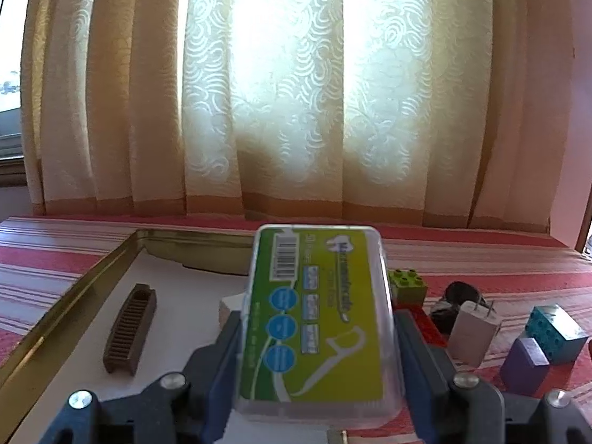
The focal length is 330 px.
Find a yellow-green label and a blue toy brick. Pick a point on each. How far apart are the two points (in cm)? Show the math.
Yellow-green label: at (312, 336), depth ≈ 9.9 cm
Blue toy brick: at (561, 338), depth ≈ 23.0 cm
Gap in the image plane ≈ 23.6 cm
Depth gap = 23.0 - 9.9 = 13.1 cm
Total distance = √(gap in the image plane² + depth gap²) = √(23.6² + 13.1²) = 27.0 cm
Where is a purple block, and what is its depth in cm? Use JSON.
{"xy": [525, 367], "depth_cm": 19.4}
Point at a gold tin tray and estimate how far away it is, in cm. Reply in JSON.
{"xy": [202, 251], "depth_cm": 33.0}
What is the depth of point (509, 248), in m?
0.523
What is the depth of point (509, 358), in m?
0.218
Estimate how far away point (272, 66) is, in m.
0.441
